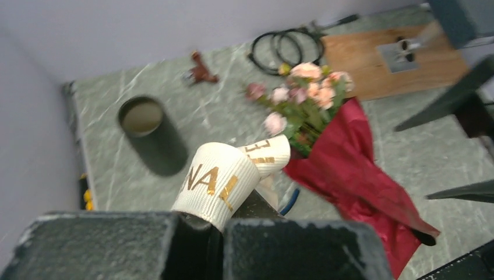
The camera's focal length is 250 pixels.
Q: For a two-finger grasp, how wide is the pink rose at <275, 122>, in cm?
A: 5.0cm.
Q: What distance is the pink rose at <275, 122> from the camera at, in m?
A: 0.580m.
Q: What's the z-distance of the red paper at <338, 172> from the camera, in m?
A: 0.508m.
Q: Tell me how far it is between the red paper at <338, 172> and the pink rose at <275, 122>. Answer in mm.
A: 176mm.
